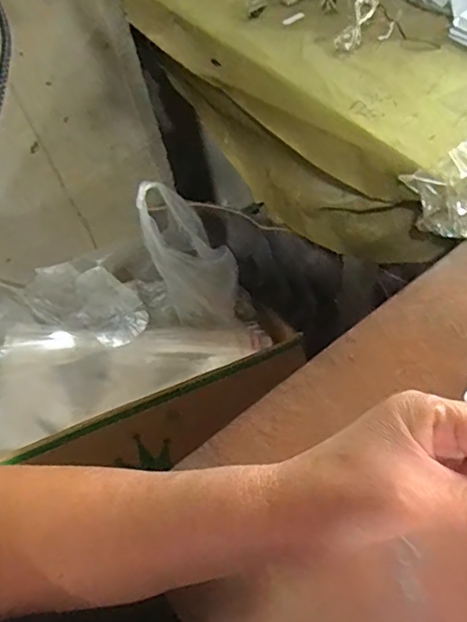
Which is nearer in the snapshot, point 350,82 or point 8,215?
point 350,82

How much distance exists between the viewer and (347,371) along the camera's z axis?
1.185ft

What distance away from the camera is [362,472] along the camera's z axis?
22.3 cm

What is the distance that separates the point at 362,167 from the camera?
17.60 inches

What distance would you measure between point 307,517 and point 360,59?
0.425m

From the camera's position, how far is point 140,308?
0.725 meters

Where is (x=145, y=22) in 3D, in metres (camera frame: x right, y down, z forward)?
(-0.102, -0.342, 0.649)

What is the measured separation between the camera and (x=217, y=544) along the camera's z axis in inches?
10.04

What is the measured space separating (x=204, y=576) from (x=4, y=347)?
0.565 m

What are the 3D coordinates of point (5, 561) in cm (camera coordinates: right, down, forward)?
(-11.2, 12.4, 27.7)

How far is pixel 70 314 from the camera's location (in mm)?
746

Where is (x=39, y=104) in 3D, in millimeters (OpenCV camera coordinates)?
(-228, -246, 660)

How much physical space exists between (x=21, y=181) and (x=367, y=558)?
0.619 metres

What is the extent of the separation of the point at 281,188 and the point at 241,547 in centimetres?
44.2

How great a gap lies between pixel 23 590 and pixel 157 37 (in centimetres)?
58.0

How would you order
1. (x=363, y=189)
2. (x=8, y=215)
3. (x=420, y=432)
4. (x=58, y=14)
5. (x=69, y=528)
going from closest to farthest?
1. (x=420, y=432)
2. (x=69, y=528)
3. (x=363, y=189)
4. (x=58, y=14)
5. (x=8, y=215)

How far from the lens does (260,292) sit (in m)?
0.911

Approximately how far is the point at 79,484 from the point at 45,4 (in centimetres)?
56.7

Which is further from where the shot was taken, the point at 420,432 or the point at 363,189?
the point at 363,189

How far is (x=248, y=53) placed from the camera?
54.2cm

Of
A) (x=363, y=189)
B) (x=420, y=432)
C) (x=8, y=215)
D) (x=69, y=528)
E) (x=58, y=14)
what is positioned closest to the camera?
(x=420, y=432)

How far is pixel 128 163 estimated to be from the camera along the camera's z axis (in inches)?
31.26

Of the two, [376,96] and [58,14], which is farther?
[58,14]
